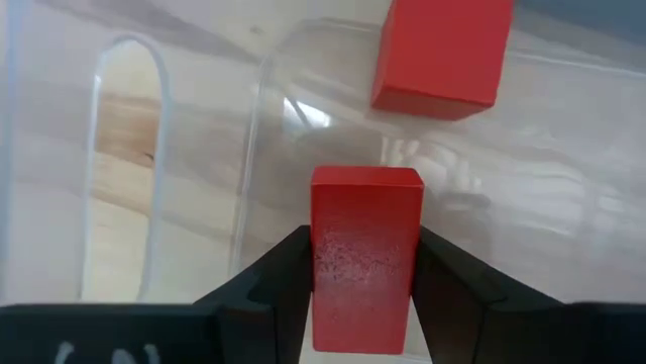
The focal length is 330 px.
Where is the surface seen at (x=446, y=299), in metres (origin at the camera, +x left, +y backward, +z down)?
(-0.026, -0.072, 0.026)

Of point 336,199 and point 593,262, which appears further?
point 593,262

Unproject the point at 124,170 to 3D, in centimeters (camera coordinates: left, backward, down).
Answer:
(8.0, -12.9, -0.5)

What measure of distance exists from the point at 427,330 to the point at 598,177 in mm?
95

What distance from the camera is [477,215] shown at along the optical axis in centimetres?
12.6

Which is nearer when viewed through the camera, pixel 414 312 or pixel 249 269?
pixel 249 269

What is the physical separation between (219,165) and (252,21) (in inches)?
2.20

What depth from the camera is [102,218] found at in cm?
13.1

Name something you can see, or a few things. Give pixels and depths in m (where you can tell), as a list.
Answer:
- red block (365,254): 0.093 m
- clear tray (253,152)

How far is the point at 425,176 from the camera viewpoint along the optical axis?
0.413 feet

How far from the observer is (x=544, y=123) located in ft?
0.404

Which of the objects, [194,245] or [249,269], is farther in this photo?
[194,245]

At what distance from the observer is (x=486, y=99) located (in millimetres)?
93

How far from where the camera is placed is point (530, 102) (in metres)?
0.123

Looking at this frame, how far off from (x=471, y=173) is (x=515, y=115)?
27 millimetres

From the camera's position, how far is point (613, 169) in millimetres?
123

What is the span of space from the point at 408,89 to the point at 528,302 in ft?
0.200

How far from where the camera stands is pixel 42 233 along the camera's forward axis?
0.132 metres
